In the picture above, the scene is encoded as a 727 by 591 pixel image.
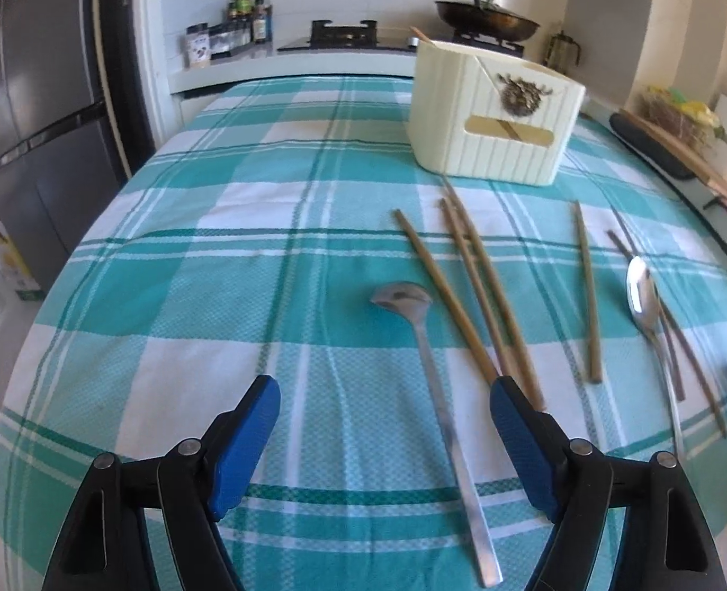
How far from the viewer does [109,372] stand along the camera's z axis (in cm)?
15.1

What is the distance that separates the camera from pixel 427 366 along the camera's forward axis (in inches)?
6.58

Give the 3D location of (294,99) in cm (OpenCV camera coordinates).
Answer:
(-12.1, -33.0, 47.5)

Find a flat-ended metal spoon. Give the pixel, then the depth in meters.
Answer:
(440,409), 0.151 meters

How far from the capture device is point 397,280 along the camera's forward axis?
0.204m

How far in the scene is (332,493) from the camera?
0.404 ft

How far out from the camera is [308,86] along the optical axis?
533 mm

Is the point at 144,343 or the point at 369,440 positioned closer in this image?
the point at 369,440

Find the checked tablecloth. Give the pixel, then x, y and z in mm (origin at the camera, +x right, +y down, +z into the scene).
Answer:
(183, 271), at (-127, -16, 206)

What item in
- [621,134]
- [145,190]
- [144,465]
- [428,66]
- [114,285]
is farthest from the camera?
[621,134]

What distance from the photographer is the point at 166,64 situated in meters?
0.504

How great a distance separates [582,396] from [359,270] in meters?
0.159

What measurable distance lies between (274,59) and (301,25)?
0.583 meters

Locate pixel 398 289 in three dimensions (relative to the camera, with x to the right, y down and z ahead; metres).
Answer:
(0.021, -0.003, 0.197)

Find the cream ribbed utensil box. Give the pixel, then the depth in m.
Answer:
(490, 113), 0.246 m

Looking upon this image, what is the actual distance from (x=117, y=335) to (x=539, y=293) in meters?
0.285

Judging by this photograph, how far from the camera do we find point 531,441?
2.94 inches

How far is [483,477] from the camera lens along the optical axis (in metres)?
0.127

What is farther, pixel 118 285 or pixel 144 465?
pixel 118 285

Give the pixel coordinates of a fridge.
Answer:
(32,101)

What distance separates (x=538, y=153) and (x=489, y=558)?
33.5 cm
